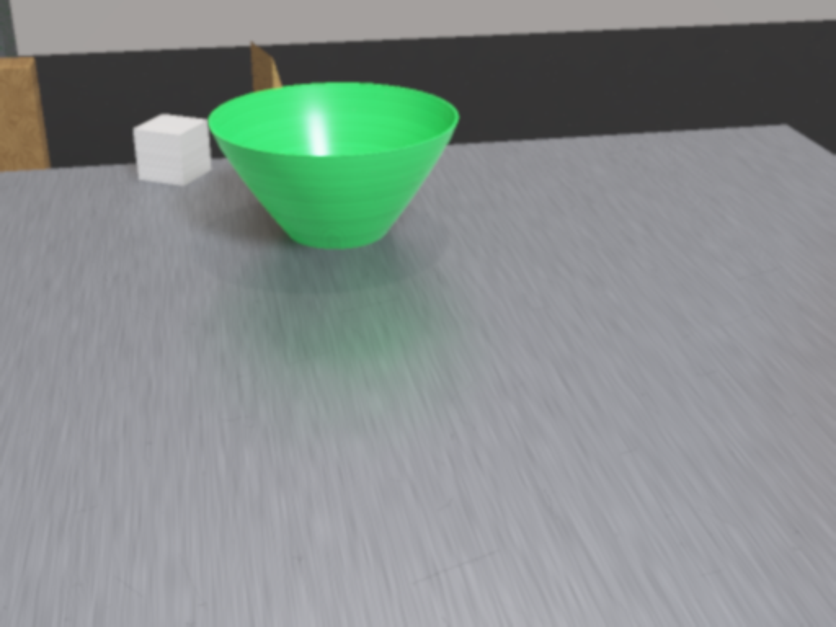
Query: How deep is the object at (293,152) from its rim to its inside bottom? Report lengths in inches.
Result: Approximately 2.8 inches
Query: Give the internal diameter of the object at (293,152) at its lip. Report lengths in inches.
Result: Approximately 6.0 inches
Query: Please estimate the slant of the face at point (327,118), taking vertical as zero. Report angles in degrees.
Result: Approximately 29 degrees
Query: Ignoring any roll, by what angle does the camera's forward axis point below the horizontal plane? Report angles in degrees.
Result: Approximately 26 degrees
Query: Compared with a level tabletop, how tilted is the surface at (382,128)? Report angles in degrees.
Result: Approximately 60 degrees
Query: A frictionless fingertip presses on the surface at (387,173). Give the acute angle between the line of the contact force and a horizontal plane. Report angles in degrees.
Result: Approximately 27 degrees
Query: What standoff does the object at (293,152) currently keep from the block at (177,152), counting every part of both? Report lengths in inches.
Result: Approximately 3.0 inches
